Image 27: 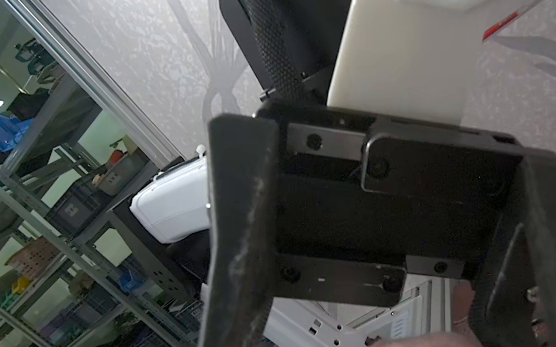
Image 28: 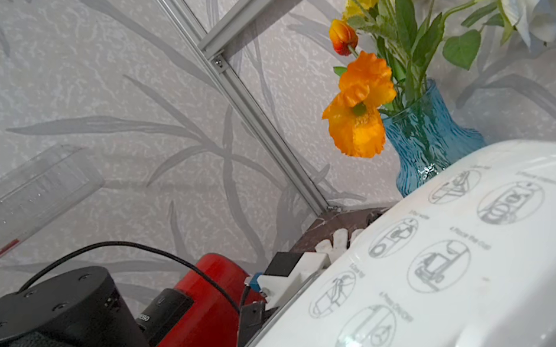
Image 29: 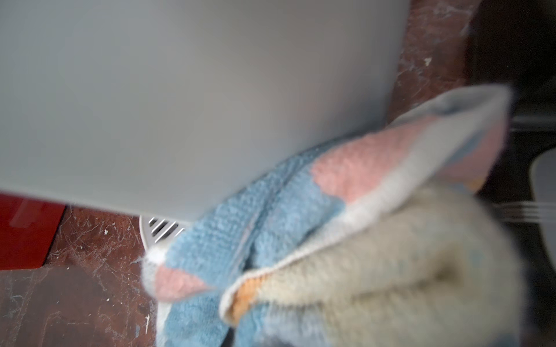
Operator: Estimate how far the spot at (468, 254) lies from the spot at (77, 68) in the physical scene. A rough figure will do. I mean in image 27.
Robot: Close to 825 mm.
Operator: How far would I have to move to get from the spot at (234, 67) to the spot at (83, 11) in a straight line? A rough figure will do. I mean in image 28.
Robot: Best guess: 248 mm.
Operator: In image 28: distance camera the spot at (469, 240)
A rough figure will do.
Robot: Maybe 127 mm.
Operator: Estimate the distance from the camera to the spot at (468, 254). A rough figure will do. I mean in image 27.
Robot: I'd say 146 mm.
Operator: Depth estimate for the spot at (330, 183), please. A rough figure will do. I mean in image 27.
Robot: It's about 147 mm away.
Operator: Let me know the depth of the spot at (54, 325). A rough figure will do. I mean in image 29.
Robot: Somewhere near 207 mm.
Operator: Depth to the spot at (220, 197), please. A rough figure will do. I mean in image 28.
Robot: Roughly 871 mm.
